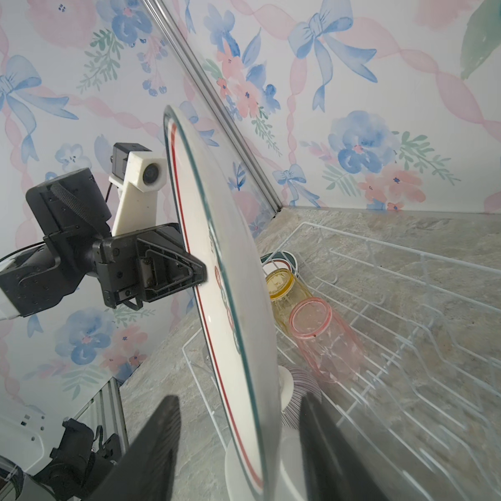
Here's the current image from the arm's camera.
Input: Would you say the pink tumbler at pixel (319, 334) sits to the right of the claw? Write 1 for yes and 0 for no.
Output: 1
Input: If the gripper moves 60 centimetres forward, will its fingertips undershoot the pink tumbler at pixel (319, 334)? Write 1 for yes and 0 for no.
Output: 0
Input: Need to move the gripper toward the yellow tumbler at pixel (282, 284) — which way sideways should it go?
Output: Right.
